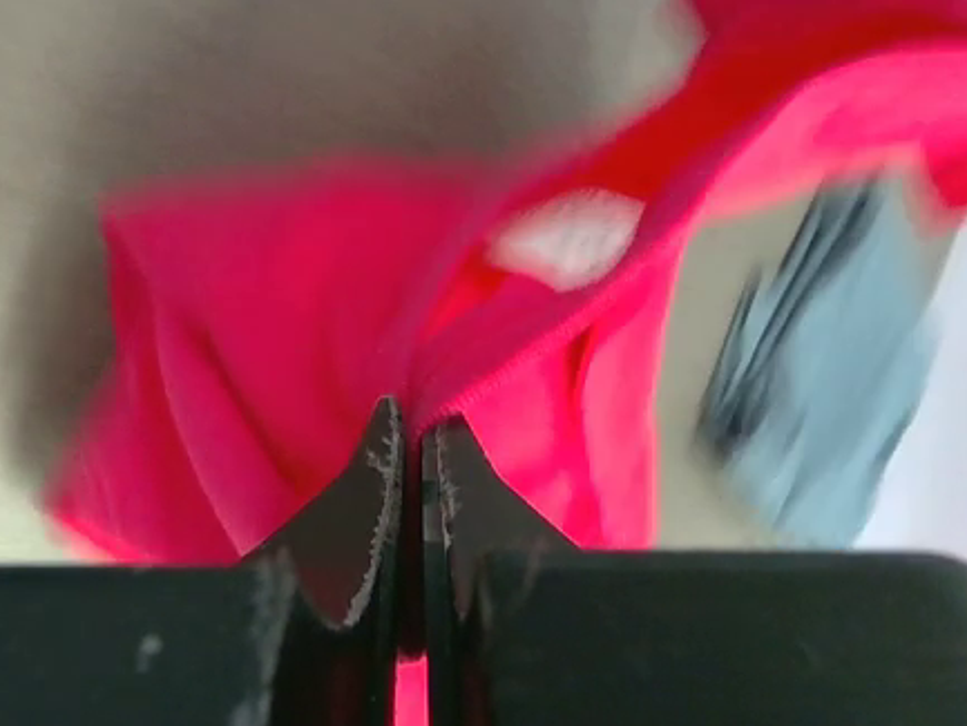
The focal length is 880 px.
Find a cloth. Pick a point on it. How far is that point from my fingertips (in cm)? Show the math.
Where the fingertips would meet: pixel (420, 429), depth: about 14.9 cm
Cloth: pixel (822, 363), depth: about 58.4 cm
Ahead = object depth - fingertip depth = 58.4 - 14.9 = 43.5 cm
Right of the fingertips: about 25.9 cm
Down from the fingertips: about 0.9 cm
Straight-line distance = sqrt(ahead^2 + right^2 + down^2) = sqrt(43.5^2 + 25.9^2 + 0.9^2) = 50.6 cm
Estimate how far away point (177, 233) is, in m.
0.274
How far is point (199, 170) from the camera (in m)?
0.304
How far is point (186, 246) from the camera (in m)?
0.270
